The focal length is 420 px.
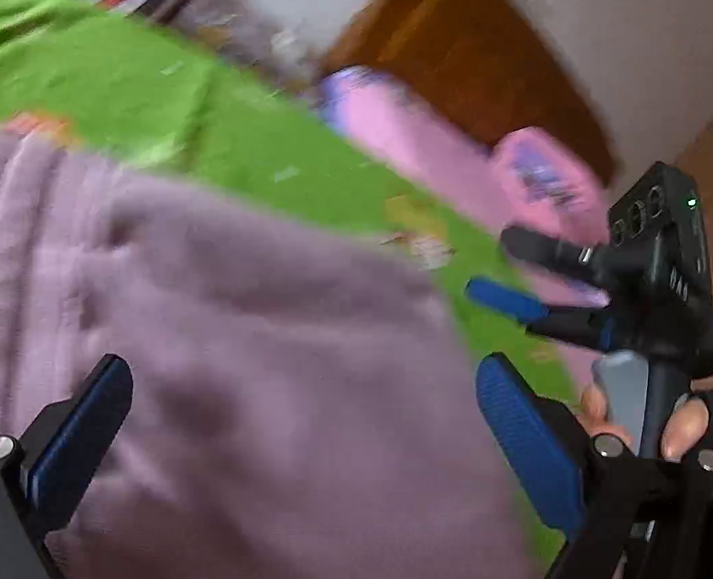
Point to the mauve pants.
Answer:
[198,338]

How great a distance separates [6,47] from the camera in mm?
186

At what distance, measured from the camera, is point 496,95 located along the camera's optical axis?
151.7cm

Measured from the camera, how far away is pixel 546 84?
5.133ft

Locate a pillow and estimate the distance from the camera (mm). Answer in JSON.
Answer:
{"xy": [539, 174], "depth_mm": 1484}

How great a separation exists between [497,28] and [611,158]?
1.178 metres

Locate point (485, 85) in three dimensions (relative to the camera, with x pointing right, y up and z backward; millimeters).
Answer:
(535, 784, -1473)

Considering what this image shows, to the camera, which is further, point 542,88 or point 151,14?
point 542,88

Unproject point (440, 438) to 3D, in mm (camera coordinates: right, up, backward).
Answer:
(48, -83, -219)

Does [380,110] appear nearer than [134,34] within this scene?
No

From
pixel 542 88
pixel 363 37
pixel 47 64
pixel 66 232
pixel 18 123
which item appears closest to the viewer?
pixel 66 232

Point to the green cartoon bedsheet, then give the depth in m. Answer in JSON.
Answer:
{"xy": [49, 81], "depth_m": 0.208}

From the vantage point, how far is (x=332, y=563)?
13.6cm

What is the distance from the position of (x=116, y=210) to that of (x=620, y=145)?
2708 millimetres

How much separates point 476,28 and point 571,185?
679mm

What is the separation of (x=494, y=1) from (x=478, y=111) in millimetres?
459

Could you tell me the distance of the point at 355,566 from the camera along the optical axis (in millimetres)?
142

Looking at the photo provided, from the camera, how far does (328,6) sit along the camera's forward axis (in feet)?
4.155

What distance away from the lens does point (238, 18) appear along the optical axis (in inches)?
42.76

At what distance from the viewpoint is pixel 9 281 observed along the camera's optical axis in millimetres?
98
